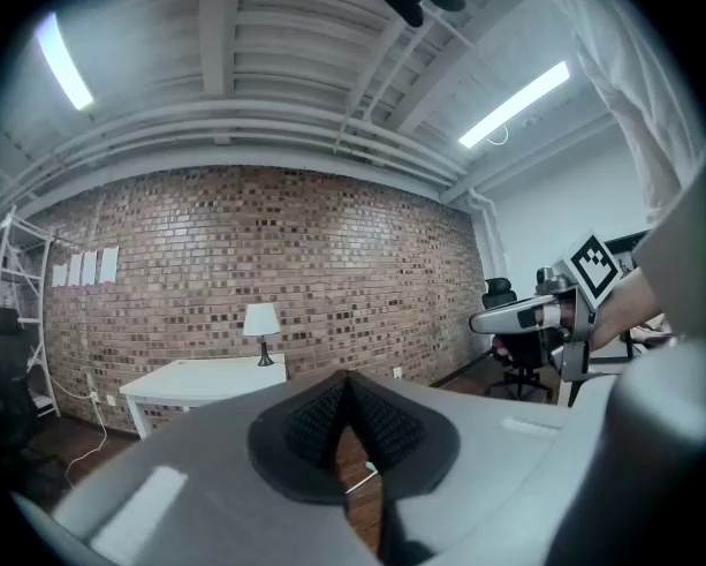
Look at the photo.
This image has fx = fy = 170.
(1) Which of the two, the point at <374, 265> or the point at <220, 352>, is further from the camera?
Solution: the point at <374, 265>
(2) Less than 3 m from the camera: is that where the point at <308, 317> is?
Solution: yes
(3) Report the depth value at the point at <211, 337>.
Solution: about 0.98 m
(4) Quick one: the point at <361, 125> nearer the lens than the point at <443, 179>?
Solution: yes
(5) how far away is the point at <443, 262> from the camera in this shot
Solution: about 2.08 m
